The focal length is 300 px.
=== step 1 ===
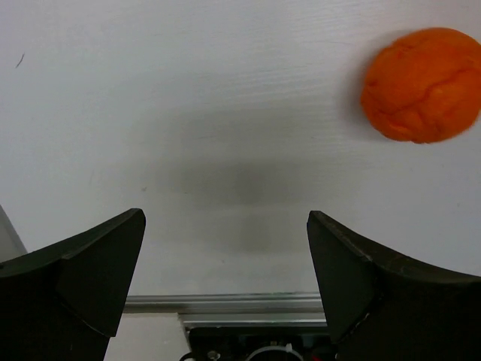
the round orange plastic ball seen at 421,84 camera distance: 15.1 cm
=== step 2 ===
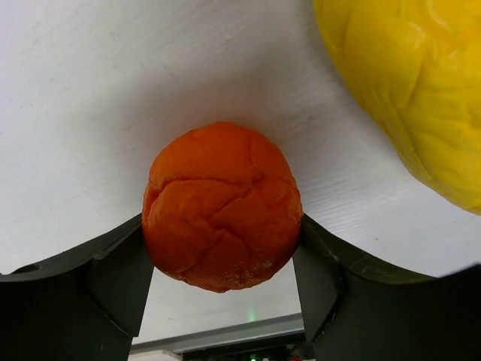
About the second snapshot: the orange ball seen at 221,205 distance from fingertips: 4.6 cm
